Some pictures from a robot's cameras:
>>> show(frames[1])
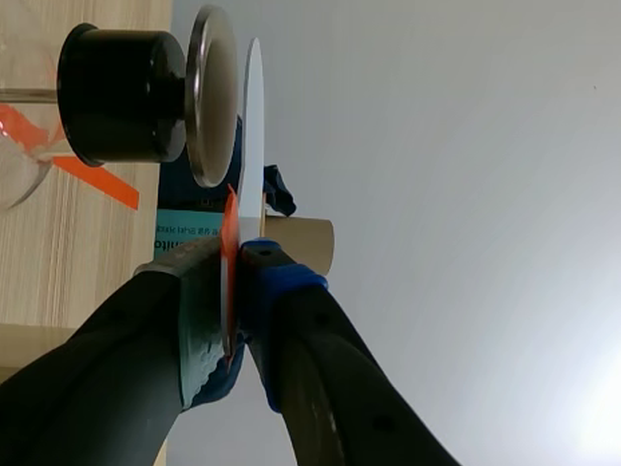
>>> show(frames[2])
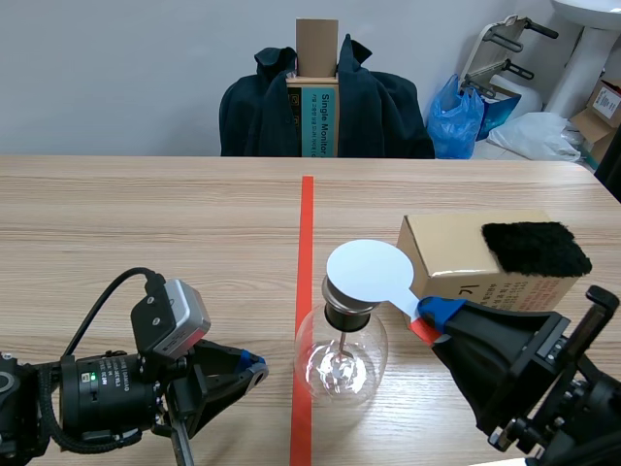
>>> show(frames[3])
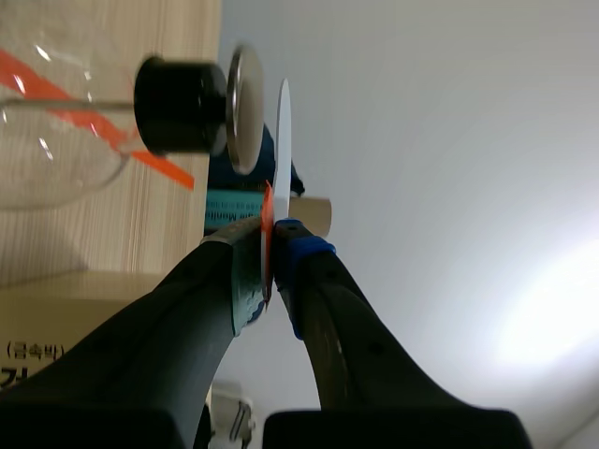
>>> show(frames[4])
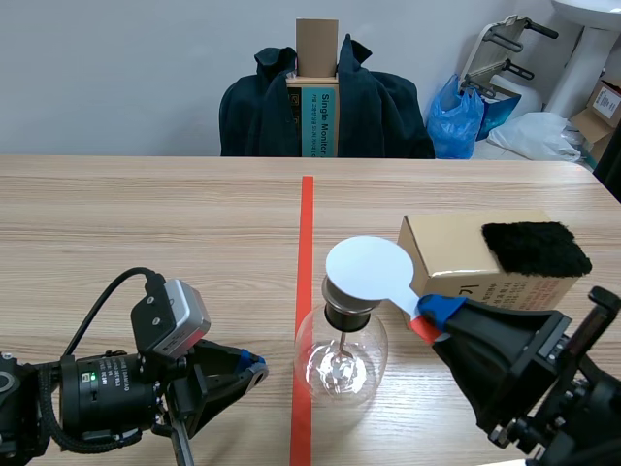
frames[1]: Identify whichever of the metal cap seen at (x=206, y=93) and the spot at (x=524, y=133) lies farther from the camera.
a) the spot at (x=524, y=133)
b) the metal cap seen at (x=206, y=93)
a
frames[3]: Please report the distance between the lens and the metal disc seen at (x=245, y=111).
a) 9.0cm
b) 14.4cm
b
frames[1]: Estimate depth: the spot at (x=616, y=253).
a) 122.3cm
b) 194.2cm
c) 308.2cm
a
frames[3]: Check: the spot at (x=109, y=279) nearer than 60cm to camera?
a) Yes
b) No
a
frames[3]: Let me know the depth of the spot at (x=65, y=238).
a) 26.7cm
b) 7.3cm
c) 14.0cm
a
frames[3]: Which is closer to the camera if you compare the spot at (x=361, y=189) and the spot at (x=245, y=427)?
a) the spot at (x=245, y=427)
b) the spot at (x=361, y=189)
b
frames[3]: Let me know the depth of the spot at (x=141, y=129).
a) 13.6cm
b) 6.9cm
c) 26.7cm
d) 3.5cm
a
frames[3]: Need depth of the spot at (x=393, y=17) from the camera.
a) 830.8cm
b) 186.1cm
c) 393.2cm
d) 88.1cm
d
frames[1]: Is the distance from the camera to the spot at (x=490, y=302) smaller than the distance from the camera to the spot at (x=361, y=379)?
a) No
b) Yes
a
